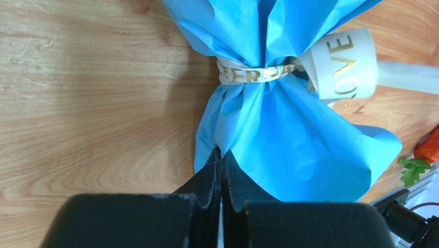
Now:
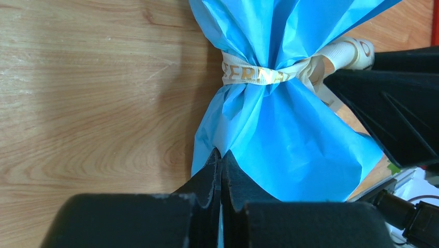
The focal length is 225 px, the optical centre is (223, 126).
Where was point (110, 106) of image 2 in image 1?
[126, 124]
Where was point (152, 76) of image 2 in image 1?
[167, 96]
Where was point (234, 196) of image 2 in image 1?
on the gripper
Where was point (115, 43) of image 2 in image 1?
[133, 65]
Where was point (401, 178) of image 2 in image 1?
[415, 188]
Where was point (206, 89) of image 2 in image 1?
hidden
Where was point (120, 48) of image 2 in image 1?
[138, 70]
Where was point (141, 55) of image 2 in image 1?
[157, 75]
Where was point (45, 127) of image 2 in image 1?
[66, 145]
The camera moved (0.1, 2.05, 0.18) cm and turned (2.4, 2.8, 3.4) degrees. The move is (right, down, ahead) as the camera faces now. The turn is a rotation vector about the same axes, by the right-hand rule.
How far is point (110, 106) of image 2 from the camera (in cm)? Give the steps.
Same point in image 1: (126, 124)
Lens distortion: small
Without the rotation = (126, 124) rotated by (-2.4, -2.8, -3.4) degrees = (113, 140)
Parallax in y = 140 - 106 = 34 px
Pixels from centre = 140 - 126 = 14 px
Depth = (focal length * move down - pixels from centre * move ahead) / parallax = (225 * 2.05 - 14 * 0.18) / 34 = (461.25 - 2.52) / 34 = 458.73 / 34 = 13.5 cm
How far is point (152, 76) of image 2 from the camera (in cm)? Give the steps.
Same point in image 1: (167, 96)
Lens distortion: small
Without the rotation = (167, 96) rotated by (-2.4, -2.8, -3.4) degrees = (154, 109)
Parallax in y = 109 - 76 = 33 px
Pixels from centre = 109 - 126 = -17 px
Depth = (focal length * move down - pixels from centre * move ahead) / parallax = (225 * 2.05 - (-17) * 0.18) / 33 = (461.25 - (-3.06)) / 33 = 464.31 / 33 = 14.1 cm
